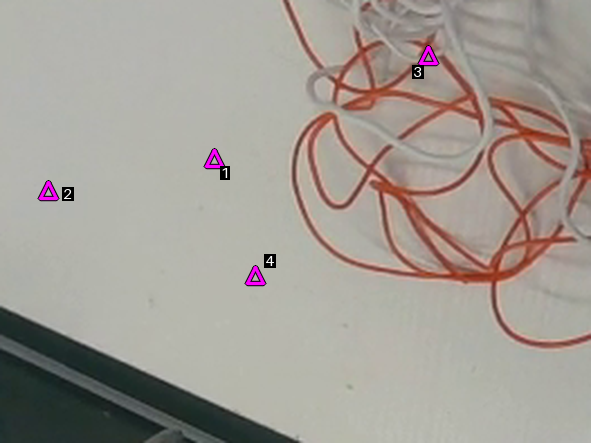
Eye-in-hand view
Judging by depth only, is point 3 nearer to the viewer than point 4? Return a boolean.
True
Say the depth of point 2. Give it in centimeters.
Depth: 46.0 centimeters.
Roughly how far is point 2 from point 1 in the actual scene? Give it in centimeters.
About 11.6 centimeters apart.
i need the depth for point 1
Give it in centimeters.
38.5 centimeters.
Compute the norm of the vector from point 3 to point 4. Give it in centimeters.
Roughly 13.1 centimeters in a straight line.
